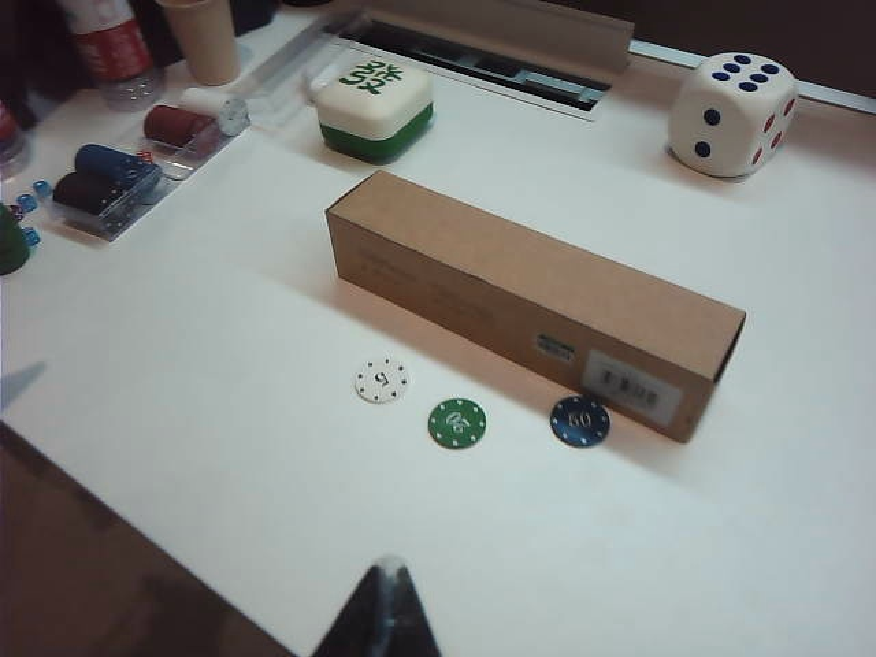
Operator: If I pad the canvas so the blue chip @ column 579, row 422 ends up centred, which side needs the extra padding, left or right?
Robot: Right.
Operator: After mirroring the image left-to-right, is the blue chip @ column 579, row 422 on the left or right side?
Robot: Left.
